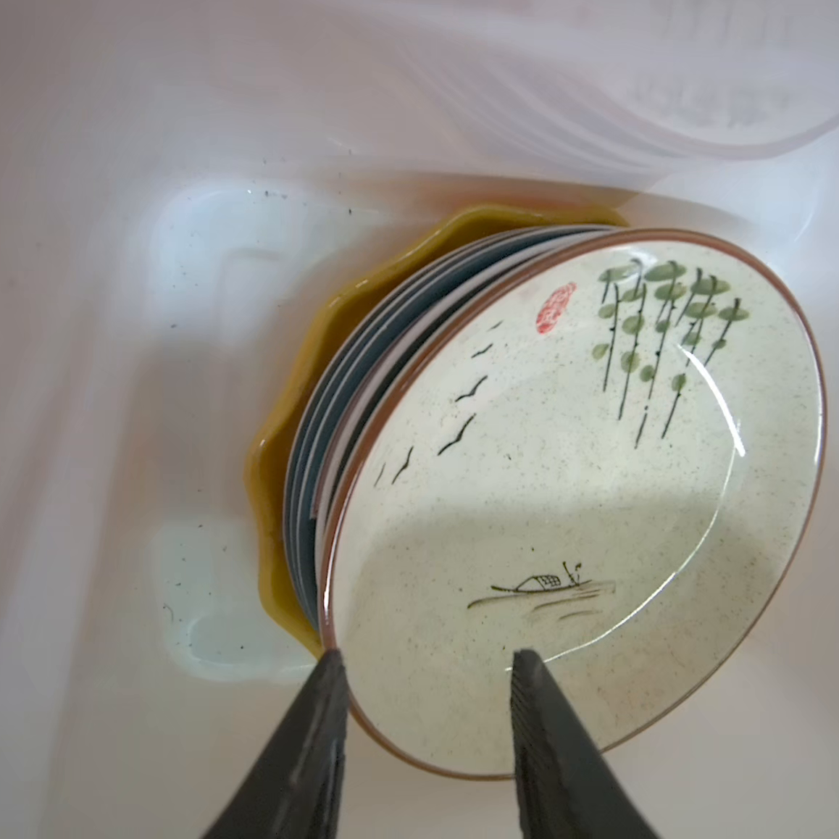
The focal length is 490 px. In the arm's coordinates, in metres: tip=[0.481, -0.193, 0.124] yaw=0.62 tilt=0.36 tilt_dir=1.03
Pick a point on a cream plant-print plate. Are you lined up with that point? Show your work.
Cream plant-print plate: pixel (588, 517)
Spot straight below the gripper: (378, 531)
Offset right in the picture ~ 0.077 m
Offset up in the picture ~ -0.017 m (as if seen from straight overhead; perspective puts the point's pixel above the landing spot)
Picture right, in the arm's axes = (cos(yaw), sin(yaw)) = (cos(0.62), sin(0.62)) = (0.814, 0.581)
Picture up, in the arm's axes = (-sin(yaw), cos(yaw)) = (-0.581, 0.814)
Move = offset right * picture right + offset up * picture up = 0.077 * (0.814, 0.581) + (-0.017) * (-0.581, 0.814) = (0.073, 0.031) m
New position = tip + move = (0.481, -0.193) + (0.073, 0.031) = (0.554, -0.162) m
Length of the move = sqrt(0.073**2 + 0.031**2) = 0.079 m
Lined up (within 0.02 m)? 0.079 >= 0.02, so no
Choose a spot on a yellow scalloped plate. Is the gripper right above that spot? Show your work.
Yellow scalloped plate: pixel (482, 221)
Spot straight below the gripper: (378, 531)
Offset right in the picture ~ 0.039 m
Offset up in the picture ~ 0.078 m
Picture right, in the arm's axes = (cos(yaw), sin(yaw)) = (cos(0.62), sin(0.62)) = (0.814, 0.581)
Picture up, in the arm's axes = (-sin(yaw), cos(yaw)) = (-0.581, 0.814)
Move = offset right * picture right + offset up * picture up = 0.039 * (0.814, 0.581) + 0.078 * (-0.581, 0.814) = (-0.014, 0.086) m
New position = tip + move = (0.481, -0.193) + (-0.014, 0.086) = (0.467, -0.107) m
Length of the move = sqrt((-0.014)**2 + 0.086**2) = 0.087 m
Lined up (within 0.02 m)? 0.087 >= 0.02, so no
